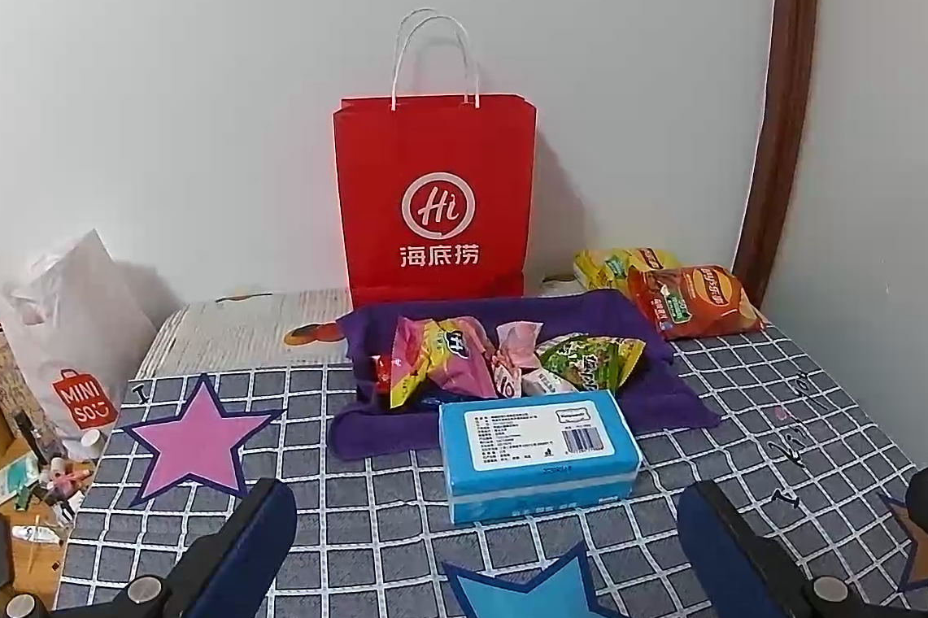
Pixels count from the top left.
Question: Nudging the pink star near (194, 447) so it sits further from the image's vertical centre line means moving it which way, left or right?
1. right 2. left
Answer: 2

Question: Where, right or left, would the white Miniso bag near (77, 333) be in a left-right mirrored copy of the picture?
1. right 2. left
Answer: 1

